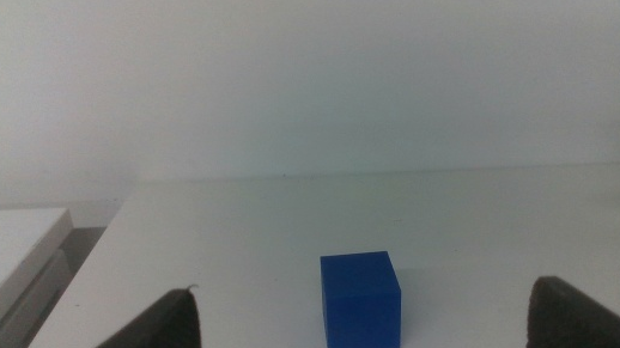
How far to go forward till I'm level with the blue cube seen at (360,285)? About 20.9 cm along the axis.
